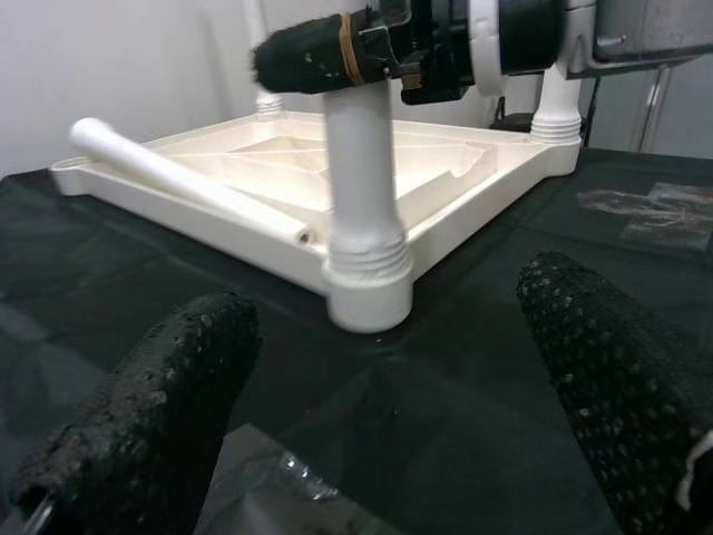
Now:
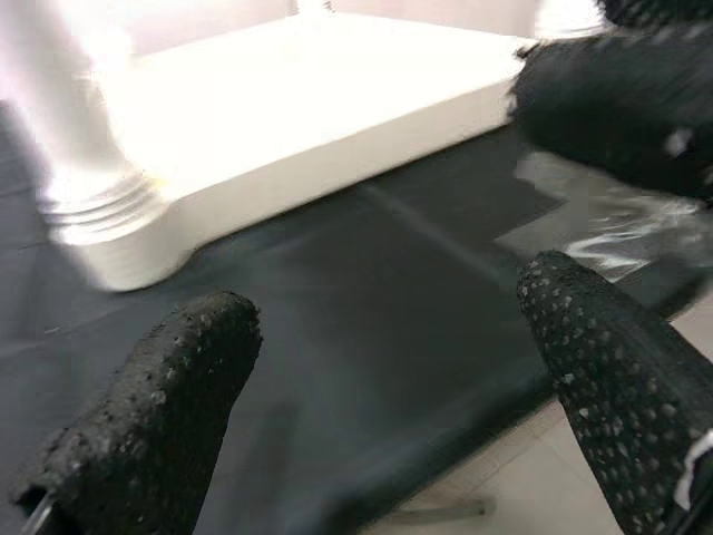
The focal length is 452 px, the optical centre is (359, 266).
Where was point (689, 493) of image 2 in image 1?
on the gripper
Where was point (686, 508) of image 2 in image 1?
on the gripper
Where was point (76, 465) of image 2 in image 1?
on the gripper
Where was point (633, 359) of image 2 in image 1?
on the gripper
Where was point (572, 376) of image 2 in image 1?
on the gripper
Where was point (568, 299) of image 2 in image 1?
on the gripper
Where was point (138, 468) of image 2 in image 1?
on the gripper
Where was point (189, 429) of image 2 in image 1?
on the gripper
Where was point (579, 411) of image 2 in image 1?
on the gripper
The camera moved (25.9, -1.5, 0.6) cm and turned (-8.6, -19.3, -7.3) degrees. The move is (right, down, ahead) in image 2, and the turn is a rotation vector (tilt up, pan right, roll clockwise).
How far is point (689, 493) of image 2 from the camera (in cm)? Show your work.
In image 1: it moves with the camera, so can't triangulate
Depth by eye ≈ 5.7 cm
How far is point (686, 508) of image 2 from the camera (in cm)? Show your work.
In image 1: it moves with the camera, so can't triangulate
Depth by eye ≈ 5.8 cm
